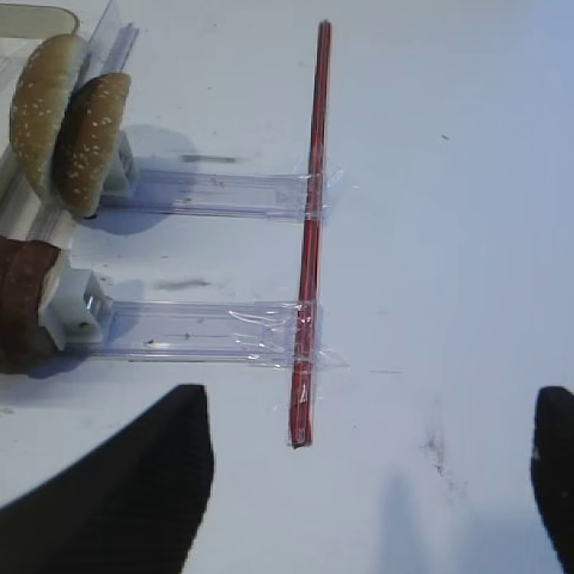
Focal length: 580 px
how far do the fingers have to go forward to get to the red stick Roughly 25 centimeters.
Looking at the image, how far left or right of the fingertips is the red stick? For the red stick: 4 centimeters left.
